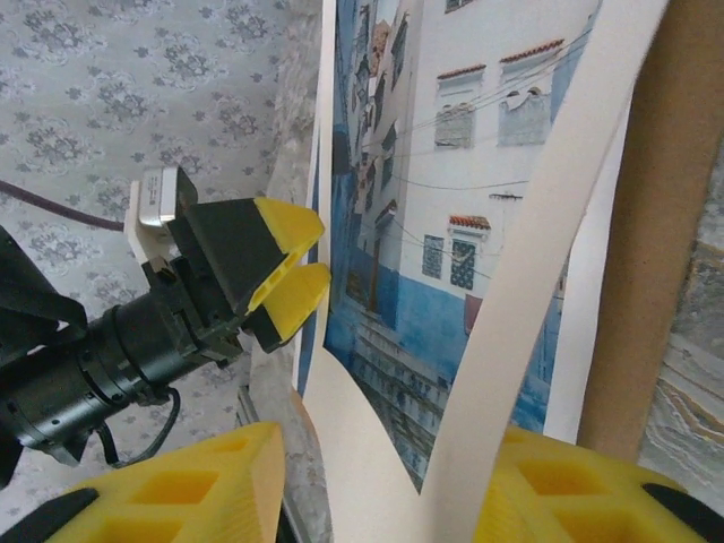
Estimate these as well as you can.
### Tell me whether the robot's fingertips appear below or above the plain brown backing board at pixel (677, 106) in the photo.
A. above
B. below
B

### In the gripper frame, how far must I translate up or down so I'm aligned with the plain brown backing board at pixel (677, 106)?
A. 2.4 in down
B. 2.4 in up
B

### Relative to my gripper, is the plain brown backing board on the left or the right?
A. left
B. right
B

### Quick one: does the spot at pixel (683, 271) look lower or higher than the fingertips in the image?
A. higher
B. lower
A

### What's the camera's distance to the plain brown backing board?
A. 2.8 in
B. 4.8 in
B

